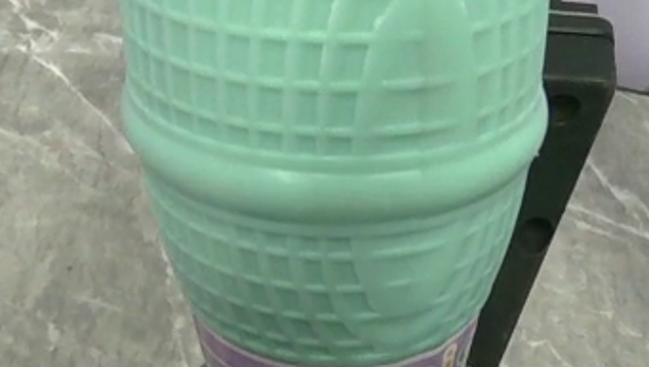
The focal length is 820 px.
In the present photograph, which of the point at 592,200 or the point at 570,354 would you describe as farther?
the point at 592,200

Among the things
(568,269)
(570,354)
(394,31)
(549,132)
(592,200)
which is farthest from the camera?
(592,200)

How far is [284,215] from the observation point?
0.240 ft

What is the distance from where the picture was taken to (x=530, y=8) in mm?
75

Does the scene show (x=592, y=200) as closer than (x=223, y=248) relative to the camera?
No

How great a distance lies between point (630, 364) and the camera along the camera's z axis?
45.9 centimetres

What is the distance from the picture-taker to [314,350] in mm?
85

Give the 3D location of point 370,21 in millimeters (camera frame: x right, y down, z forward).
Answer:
(4, -13, 67)

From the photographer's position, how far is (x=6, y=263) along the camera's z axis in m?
0.477

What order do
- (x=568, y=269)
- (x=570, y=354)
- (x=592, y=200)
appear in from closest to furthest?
(x=570, y=354) → (x=568, y=269) → (x=592, y=200)

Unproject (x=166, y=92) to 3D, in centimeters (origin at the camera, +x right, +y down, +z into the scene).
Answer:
(-1.4, -0.8, 7.5)

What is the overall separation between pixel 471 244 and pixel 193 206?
27 millimetres

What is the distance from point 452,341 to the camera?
0.091m

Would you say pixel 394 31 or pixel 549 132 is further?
pixel 549 132

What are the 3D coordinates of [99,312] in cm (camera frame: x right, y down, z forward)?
(-12.3, 7.2, 45.9)

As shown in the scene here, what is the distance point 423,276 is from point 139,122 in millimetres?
31

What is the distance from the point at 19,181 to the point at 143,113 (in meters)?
0.469

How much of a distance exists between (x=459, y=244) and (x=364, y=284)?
0.010 metres

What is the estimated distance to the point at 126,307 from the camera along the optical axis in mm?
462

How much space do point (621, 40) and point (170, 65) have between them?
636 millimetres

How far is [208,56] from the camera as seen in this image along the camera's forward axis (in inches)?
2.79

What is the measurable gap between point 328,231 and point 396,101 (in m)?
0.013

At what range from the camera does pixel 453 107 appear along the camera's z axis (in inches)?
2.80
